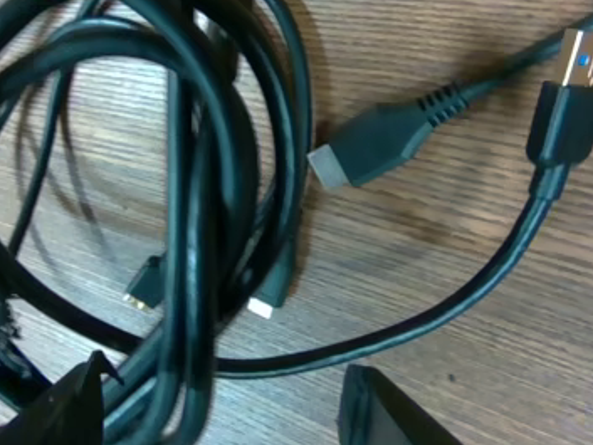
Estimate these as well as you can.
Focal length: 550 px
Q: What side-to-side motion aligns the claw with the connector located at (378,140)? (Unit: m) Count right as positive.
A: +0.046
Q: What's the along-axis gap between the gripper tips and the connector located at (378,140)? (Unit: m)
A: 0.089
